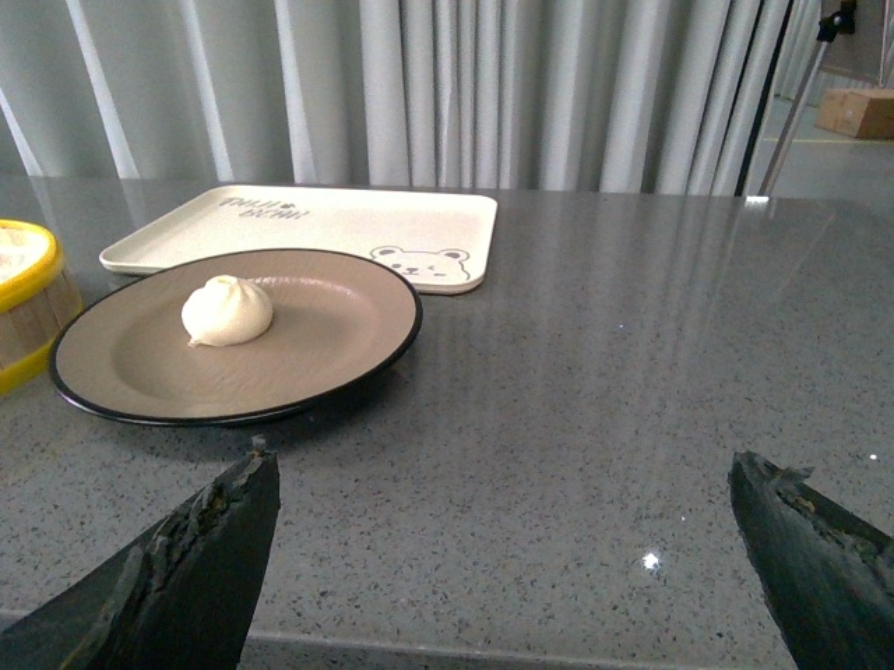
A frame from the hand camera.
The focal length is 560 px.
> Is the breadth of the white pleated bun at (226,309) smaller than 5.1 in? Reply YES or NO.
YES.
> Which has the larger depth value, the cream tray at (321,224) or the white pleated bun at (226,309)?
The cream tray.
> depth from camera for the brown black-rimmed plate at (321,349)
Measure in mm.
374 mm.
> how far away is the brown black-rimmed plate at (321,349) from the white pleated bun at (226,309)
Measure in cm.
6.7 cm.
